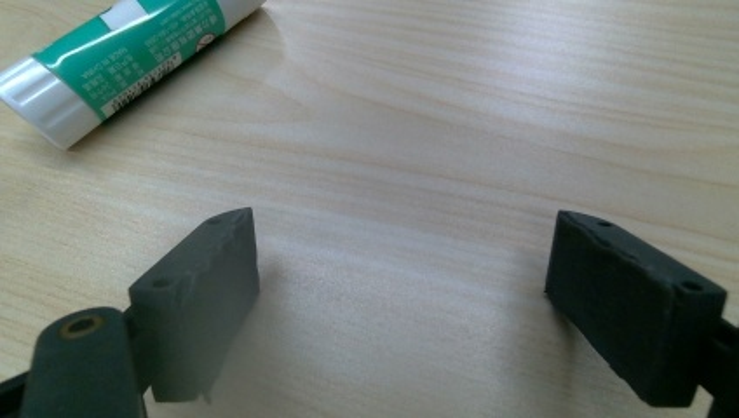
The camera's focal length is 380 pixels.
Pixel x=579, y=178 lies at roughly 12cm from the camera.
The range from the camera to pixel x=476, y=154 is 13cm.
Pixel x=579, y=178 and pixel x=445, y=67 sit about 6cm from each other.
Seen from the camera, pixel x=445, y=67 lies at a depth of 15cm.
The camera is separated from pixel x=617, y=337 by 7cm.
